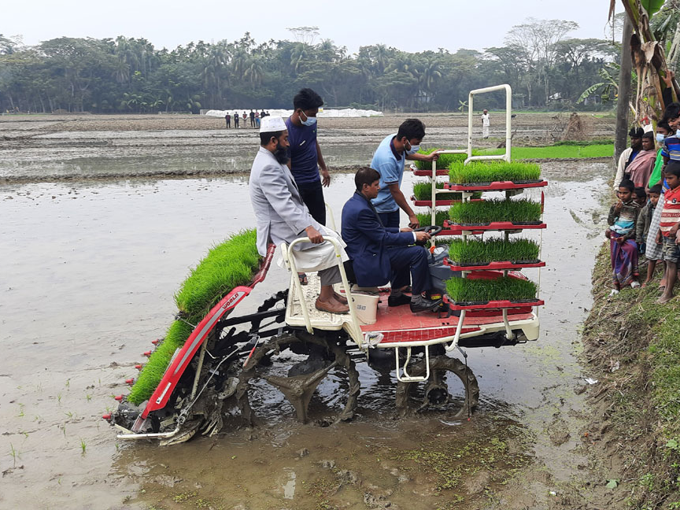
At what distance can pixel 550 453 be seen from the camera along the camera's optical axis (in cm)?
495

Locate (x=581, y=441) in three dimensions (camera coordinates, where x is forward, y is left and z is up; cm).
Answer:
(508, -192, -149)

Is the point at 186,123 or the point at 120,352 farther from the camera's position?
the point at 186,123

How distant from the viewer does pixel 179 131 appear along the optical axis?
1923 inches

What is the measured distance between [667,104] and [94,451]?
25.7 ft

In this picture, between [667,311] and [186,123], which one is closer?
[667,311]

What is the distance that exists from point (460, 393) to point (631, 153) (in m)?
4.47

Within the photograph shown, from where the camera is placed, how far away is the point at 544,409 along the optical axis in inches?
224

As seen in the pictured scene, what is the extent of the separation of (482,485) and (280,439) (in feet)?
5.58

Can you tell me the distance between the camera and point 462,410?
5.53 m

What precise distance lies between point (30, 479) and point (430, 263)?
3.73 m

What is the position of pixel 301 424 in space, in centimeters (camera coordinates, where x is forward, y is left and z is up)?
(554, 34, -148)

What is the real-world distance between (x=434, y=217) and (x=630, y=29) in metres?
11.0

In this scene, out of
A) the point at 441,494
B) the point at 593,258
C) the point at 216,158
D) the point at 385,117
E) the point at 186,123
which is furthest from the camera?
the point at 385,117

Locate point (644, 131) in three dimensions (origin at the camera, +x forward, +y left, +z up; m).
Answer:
(8.47, -4.03, 1.64)

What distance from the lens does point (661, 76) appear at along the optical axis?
806cm

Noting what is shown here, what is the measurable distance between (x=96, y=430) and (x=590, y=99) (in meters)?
79.9

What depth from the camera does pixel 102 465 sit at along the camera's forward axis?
5.03m

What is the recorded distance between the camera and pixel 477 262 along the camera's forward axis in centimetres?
502

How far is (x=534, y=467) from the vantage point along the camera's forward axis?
4780 millimetres

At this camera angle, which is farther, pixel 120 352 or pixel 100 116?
pixel 100 116

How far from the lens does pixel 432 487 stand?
4.55m

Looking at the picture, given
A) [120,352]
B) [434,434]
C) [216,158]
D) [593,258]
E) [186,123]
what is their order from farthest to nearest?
[186,123] > [216,158] > [593,258] > [120,352] > [434,434]
